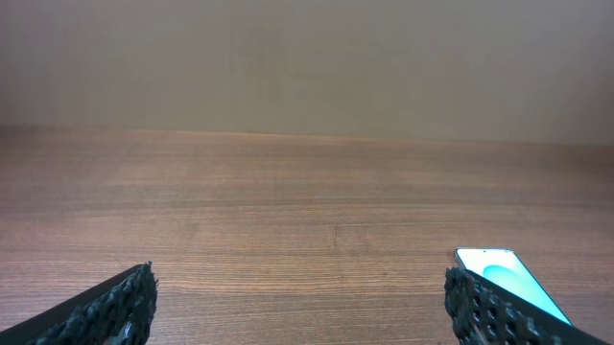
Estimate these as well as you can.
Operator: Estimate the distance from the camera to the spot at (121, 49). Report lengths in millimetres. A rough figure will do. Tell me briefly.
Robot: About 540 millimeters from the camera.
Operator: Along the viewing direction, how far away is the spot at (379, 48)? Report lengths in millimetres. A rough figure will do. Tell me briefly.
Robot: Approximately 561 millimeters.
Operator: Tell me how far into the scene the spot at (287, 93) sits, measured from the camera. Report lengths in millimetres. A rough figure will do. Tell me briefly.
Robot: Roughly 595 millimeters.
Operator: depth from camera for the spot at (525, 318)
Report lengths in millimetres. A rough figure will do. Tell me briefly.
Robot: Approximately 65 millimeters.
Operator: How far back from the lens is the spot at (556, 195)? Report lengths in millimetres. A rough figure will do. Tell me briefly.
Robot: Roughly 490 millimeters from the viewpoint.
